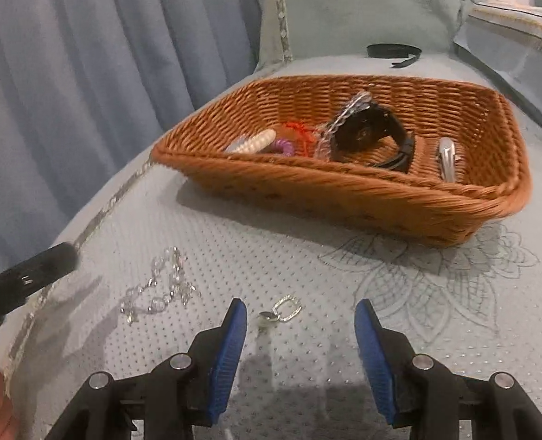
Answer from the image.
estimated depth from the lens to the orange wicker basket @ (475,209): 9.7 centimetres.
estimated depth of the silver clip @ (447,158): 19.1 centimetres.
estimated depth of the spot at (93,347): 17.1 centimetres.
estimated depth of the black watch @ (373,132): 21.3 centimetres.
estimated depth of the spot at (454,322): 12.0 centimetres.
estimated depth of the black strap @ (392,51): 74.7 centimetres.
